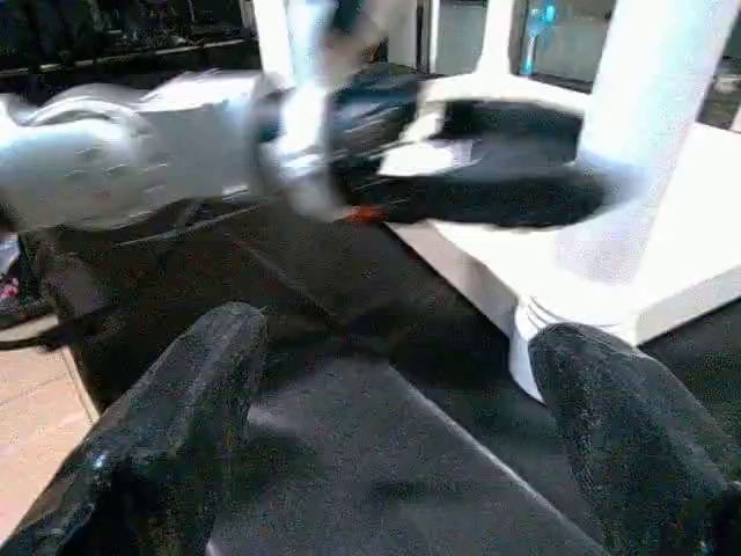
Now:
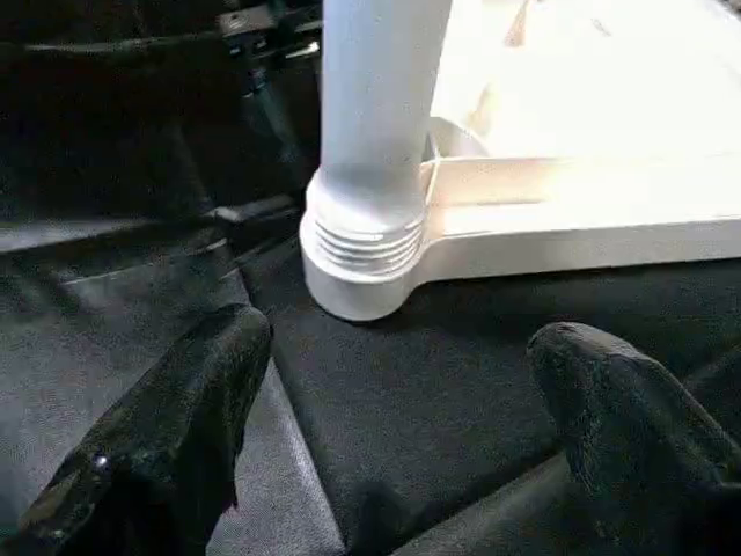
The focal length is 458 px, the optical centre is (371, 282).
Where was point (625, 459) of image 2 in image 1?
on the gripper
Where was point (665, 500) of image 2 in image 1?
on the gripper
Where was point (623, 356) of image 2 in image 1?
on the gripper
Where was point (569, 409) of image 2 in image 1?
on the gripper
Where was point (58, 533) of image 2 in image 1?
on the gripper
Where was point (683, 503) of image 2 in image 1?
on the gripper
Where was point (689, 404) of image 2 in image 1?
on the gripper
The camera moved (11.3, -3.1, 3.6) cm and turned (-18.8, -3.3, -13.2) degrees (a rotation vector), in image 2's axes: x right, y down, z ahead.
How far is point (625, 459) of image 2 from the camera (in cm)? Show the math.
Match in image 1: it moves with the camera, so can't triangulate
Depth by eye ≈ 7.2 cm
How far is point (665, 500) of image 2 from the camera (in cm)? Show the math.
Match in image 1: it moves with the camera, so can't triangulate
Depth by eye ≈ 6.4 cm
